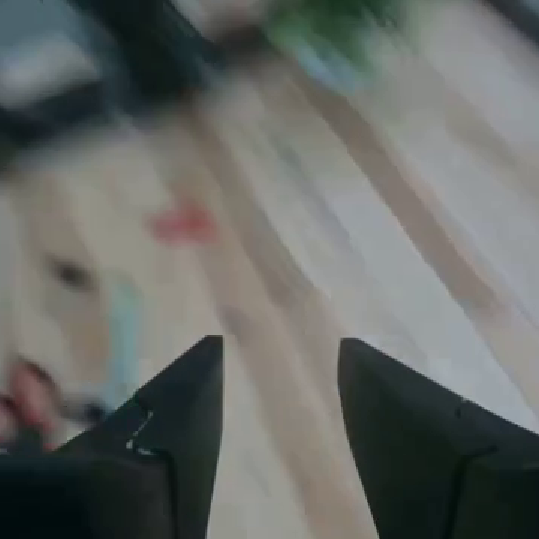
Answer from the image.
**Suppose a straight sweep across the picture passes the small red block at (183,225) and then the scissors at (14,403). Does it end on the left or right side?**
left

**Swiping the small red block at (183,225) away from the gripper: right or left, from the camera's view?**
left

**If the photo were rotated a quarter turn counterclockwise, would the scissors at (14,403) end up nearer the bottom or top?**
bottom

